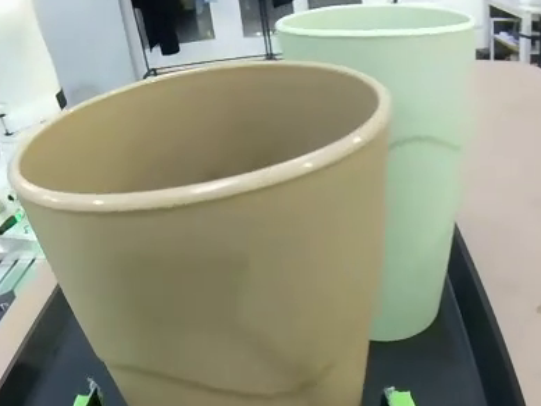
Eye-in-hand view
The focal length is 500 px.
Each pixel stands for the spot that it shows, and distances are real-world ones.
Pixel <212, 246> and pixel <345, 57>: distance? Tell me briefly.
Approximately 12.2 cm.

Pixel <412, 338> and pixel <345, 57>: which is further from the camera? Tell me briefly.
Pixel <412, 338> sits farther back.

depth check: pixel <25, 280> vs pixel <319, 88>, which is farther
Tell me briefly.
Pixel <25, 280>, I'd say.

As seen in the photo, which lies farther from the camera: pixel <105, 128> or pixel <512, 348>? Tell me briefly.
Pixel <512, 348> is further away.

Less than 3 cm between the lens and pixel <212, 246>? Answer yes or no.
No

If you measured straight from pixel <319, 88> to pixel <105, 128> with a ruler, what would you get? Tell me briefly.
6.1 cm

